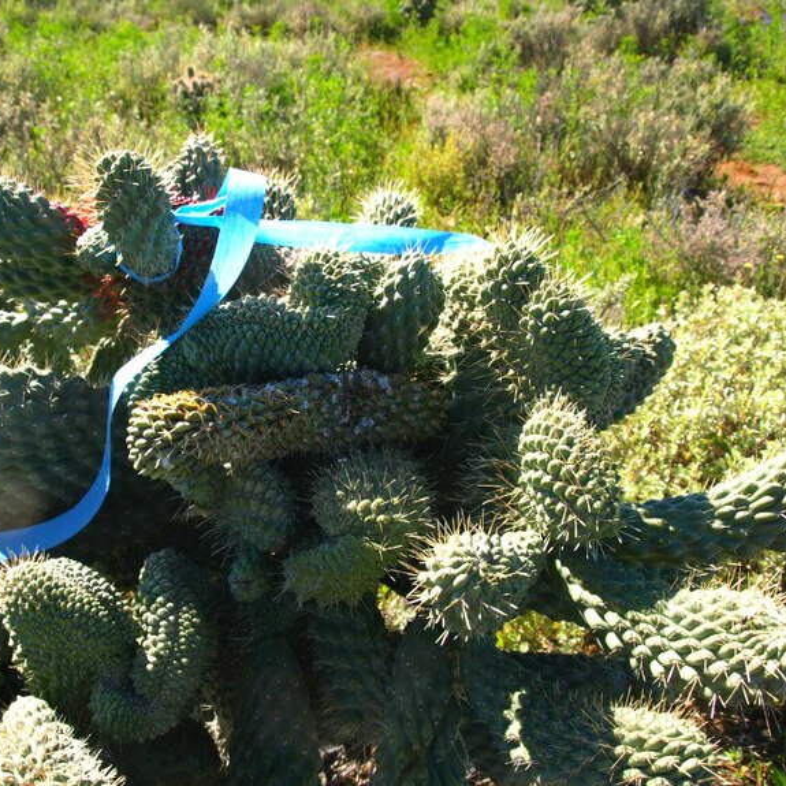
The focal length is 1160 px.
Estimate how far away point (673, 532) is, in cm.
87.5
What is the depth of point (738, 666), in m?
0.799
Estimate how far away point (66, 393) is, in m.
0.944
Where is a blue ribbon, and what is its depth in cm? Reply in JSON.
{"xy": [213, 291], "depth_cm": 90.3}
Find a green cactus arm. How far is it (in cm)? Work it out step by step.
Pixel: (279, 420)
Opposite edges: (129, 436), (443, 401)
Size in the image = √((443 − 129)² + (436 − 401)²) = 316 px
Actual size ≈ 23.7 cm
Depth = focal length × actual size / size in the image = 1160 × 23.7 / 316 = 87.0 cm
